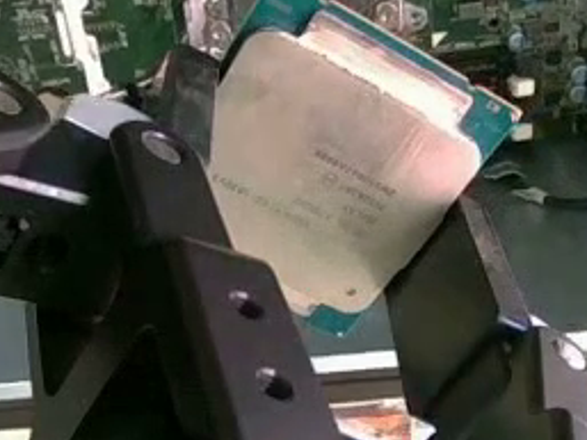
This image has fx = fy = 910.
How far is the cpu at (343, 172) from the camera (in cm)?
14.8
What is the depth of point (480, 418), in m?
0.118
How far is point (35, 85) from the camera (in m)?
0.397
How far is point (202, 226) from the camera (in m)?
0.100
